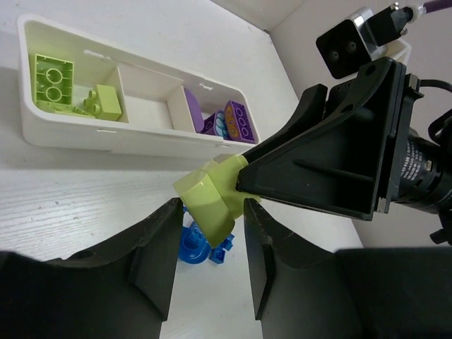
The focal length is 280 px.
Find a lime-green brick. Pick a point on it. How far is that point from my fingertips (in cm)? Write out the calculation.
Where the fingertips would meet: at (216, 203), depth: about 14.9 cm
Lime-green brick: at (101, 104), depth: about 26.3 cm
Ahead = object depth - fingertip depth = 26.3 - 14.9 = 11.4 cm
Right of the fingertips: about -11.5 cm
Down from the fingertips: about -8.2 cm
Straight-line distance = sqrt(ahead^2 + right^2 + down^2) = sqrt(11.4^2 + (-11.5)^2 + (-8.2)^2) = 18.2 cm
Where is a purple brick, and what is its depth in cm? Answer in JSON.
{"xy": [236, 114], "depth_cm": 39.3}
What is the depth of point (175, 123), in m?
0.361
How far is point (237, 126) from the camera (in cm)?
37.9
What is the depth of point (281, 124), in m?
0.614
